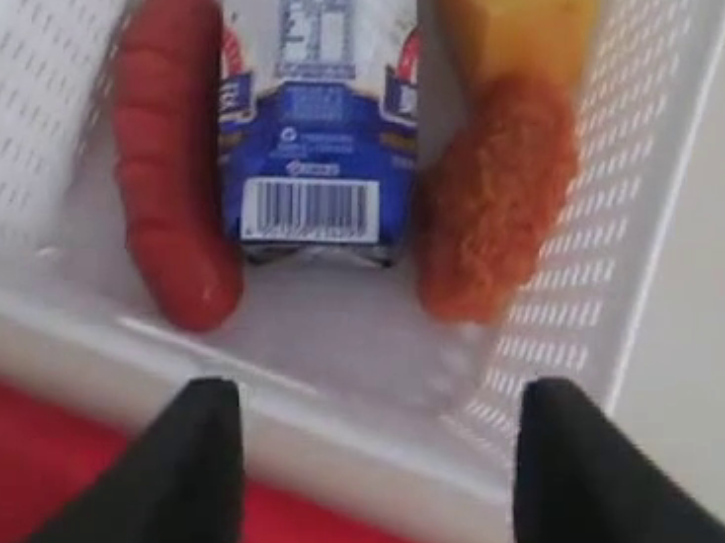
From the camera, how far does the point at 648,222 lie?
0.20 m

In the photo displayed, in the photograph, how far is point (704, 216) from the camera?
0.946ft

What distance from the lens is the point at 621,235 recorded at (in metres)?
0.20

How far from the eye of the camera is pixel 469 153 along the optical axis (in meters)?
0.26

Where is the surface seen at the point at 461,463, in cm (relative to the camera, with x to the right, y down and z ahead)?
(1.9, 3.6, 19.0)

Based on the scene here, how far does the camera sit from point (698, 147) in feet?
0.95

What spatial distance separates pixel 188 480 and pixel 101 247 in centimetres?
18.8

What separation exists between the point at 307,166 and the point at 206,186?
0.04 meters

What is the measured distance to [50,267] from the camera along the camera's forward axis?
267mm

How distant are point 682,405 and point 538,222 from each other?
0.07 m

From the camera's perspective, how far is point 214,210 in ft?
0.83

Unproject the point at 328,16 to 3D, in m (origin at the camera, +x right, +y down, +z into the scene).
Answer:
(-0.008, -0.062, 0.233)

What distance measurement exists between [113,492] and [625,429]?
21.4cm

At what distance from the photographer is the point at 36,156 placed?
242 mm

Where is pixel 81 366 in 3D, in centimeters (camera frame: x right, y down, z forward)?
(-7.7, 2.6, 27.1)

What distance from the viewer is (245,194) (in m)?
0.23

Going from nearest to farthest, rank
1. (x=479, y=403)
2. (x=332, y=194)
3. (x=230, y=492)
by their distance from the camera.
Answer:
(x=230, y=492) < (x=332, y=194) < (x=479, y=403)

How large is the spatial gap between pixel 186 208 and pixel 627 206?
10.9cm

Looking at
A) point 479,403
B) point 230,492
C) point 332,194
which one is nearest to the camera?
point 230,492

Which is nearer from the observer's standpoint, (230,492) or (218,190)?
(230,492)

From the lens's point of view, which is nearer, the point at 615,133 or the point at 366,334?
the point at 615,133

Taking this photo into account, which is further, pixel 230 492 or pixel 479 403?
pixel 479 403
